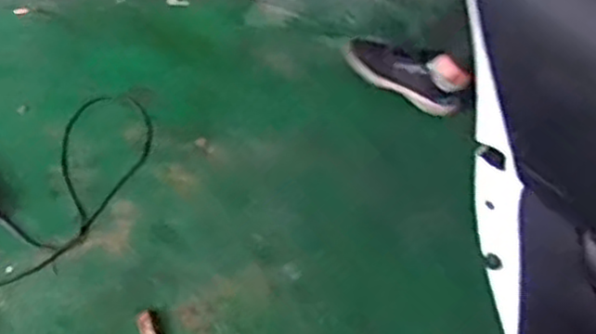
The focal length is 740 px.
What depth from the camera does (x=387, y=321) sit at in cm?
145.2

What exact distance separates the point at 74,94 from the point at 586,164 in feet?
5.006

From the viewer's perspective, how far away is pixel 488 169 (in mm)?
632

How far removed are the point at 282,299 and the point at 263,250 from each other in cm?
11.6

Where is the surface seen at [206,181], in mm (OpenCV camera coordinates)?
(-203, 32, 1631)

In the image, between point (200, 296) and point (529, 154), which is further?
point (200, 296)

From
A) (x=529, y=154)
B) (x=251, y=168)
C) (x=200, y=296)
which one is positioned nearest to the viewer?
(x=529, y=154)

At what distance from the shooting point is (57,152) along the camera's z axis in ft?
5.378

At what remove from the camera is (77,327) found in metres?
1.383

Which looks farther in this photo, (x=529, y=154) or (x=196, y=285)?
(x=196, y=285)

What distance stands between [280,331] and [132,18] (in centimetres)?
94.2

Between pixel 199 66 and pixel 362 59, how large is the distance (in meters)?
0.427

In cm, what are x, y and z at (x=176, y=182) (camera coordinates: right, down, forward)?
(-26.7, 3.3, 161.7)

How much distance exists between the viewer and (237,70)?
195.0 centimetres

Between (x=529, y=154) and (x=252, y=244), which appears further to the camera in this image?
(x=252, y=244)

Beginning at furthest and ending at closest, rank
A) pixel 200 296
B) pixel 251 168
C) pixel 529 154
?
pixel 251 168 > pixel 200 296 > pixel 529 154

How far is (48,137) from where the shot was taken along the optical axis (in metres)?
1.668

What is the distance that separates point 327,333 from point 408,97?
0.636m

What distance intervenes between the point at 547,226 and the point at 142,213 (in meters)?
1.146

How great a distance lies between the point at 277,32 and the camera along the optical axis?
76.64 inches

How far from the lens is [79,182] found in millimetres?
1573

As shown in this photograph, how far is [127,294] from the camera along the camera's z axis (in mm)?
1443

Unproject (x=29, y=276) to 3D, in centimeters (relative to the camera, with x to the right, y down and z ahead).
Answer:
(-53.9, 22.0, 142.3)
